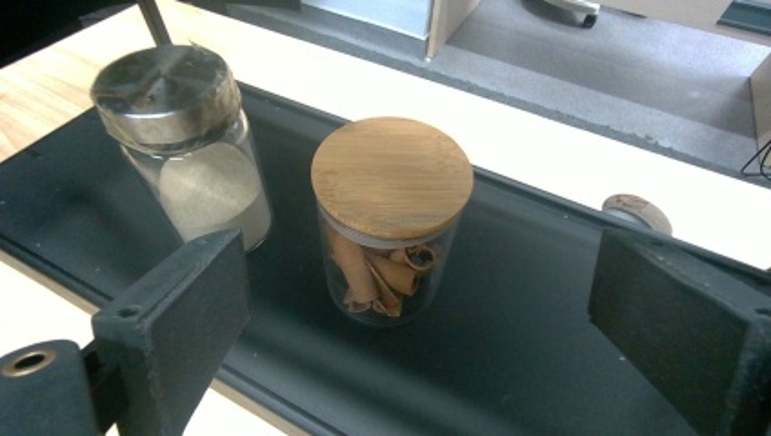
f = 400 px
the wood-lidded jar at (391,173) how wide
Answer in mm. Approximately 61 mm.
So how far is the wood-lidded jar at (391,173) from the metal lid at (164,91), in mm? I get 100 mm.
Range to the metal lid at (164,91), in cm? Around 16.2 cm.
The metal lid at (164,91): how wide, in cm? 5.4 cm or so.
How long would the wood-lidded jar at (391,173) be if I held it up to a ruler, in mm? 105 mm end to end.
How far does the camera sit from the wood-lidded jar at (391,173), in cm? The camera is 16.4 cm from the wood-lidded jar at (391,173).
